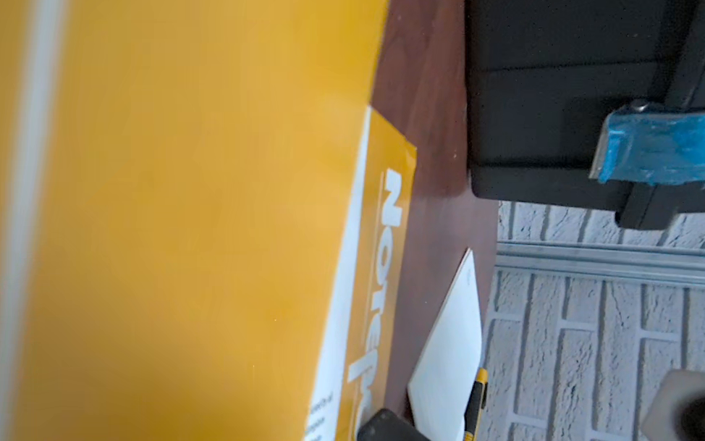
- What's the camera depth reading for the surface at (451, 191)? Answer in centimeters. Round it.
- approximately 31 cm
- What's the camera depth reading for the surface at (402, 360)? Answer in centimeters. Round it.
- approximately 24 cm
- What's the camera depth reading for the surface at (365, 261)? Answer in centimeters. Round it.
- approximately 16 cm
